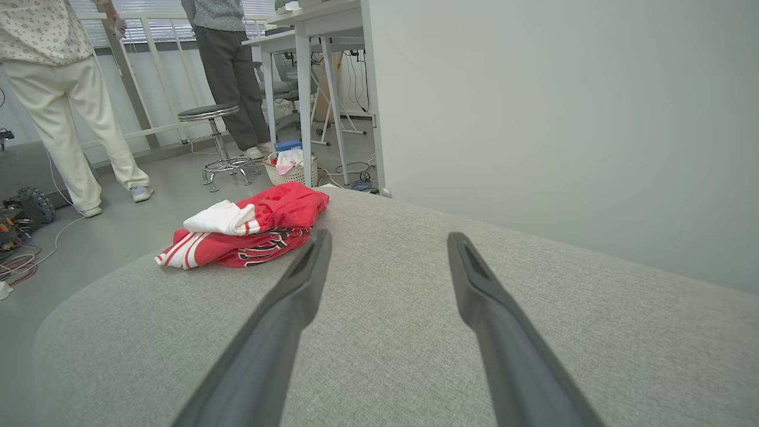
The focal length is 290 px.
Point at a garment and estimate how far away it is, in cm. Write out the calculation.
Pixel: (225, 55)
Opposite edges: (219, 31), (251, 145)
Span in pixels = sqrt((251 - 219)**2 + (145 - 31)**2) = 118 px
Physical span ~ 80.2 cm
Depth = focal length * physical span / span in pixels = 290 * 80.2 / 118 = 197.1 cm
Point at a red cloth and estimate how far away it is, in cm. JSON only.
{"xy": [288, 205], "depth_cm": 34.4}
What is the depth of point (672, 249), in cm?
46.8
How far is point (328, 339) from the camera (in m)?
0.256
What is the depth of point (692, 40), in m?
0.357
